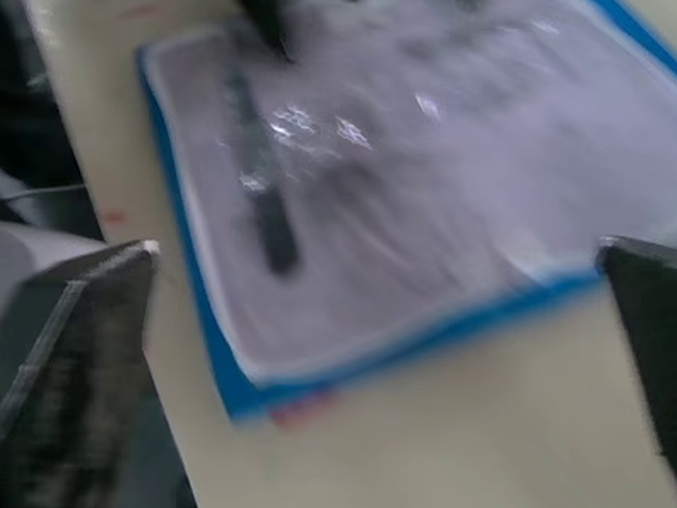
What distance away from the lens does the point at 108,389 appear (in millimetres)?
78

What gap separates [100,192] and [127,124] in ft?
0.110

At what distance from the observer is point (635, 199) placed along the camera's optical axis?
0.212m

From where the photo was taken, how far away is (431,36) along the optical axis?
0.850 ft

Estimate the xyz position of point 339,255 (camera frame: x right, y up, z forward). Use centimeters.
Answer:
(0.0, 0.0, 21.2)

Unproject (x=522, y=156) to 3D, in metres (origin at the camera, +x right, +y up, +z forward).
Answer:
(0.061, 0.033, 0.225)

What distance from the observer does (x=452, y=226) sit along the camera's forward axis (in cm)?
21.4

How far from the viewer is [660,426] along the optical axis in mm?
88

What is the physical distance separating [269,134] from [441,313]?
9.3 centimetres

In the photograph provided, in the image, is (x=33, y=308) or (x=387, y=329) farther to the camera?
(x=387, y=329)

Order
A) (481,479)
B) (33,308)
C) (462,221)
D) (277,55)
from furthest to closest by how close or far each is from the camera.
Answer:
1. (277,55)
2. (462,221)
3. (481,479)
4. (33,308)

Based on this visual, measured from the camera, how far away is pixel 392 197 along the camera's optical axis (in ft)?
0.727

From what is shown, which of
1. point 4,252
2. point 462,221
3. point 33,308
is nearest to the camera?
point 33,308

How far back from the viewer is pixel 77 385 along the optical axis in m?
0.068

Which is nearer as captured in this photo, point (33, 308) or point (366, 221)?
point (33, 308)

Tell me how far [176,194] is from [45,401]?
0.592 ft

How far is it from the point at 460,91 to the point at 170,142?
0.110 m

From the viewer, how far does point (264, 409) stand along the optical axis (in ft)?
0.630

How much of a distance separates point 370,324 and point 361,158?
63 mm

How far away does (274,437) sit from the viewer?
18.9cm

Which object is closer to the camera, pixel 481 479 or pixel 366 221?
pixel 481 479

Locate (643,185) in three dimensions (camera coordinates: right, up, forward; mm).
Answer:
(97, 22, 215)

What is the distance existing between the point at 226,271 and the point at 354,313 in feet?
0.148
